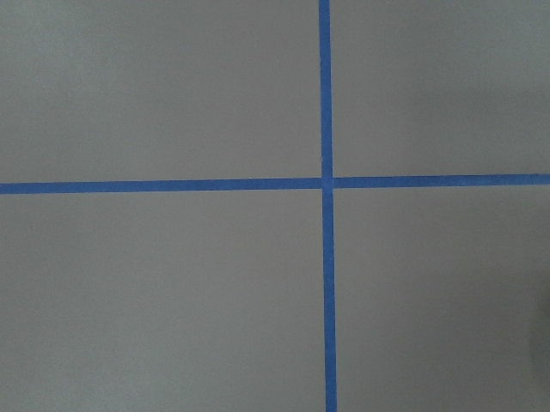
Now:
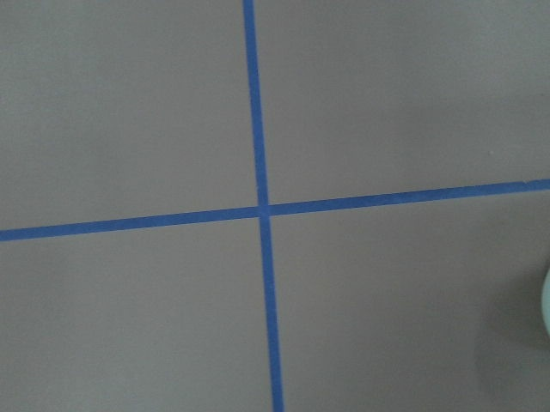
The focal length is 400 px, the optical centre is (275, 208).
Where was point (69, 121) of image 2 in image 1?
[136, 78]
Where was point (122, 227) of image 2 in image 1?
[183, 189]
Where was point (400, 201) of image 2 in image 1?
[465, 183]
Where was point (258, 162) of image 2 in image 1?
[325, 134]
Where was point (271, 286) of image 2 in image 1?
[329, 258]
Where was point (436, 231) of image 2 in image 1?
[498, 216]
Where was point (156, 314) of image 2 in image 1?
[212, 278]
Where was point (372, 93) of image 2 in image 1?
[446, 73]
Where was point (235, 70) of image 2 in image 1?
[308, 39]
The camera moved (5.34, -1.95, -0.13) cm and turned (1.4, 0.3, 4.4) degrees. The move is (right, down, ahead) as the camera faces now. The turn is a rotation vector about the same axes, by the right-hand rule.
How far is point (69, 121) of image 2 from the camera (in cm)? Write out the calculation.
In image 1: (136, 78)
Lens distortion: small
Without the rotation = (136, 78) rotated by (-1.4, -0.3, -4.4) degrees = (126, 100)
Disparity in x = 126 - 69 = 57 px
Pixels from centre = 126 - 275 = -149 px
Depth = (focal length * move right - pixels from centre * move ahead) / disparity = (400 * 5.34 - (-149) * (-0.13)) / 57 = (2136 - 19.37) / 57 = 2116.63 / 57 = 37.1 cm
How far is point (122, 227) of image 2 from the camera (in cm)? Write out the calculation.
In image 1: (183, 189)
Lens distortion: small
Without the rotation = (183, 189) rotated by (-1.4, -0.3, -4.4) degrees = (180, 206)
Disparity in x = 180 - 122 = 58 px
Pixels from centre = 180 - 275 = -95 px
Depth = (focal length * move right - pixels from centre * move ahead) / disparity = (400 * 5.34 - (-95) * (-0.13)) / 58 = (2136 - 12.35) / 58 = 2123.65 / 58 = 36.6 cm
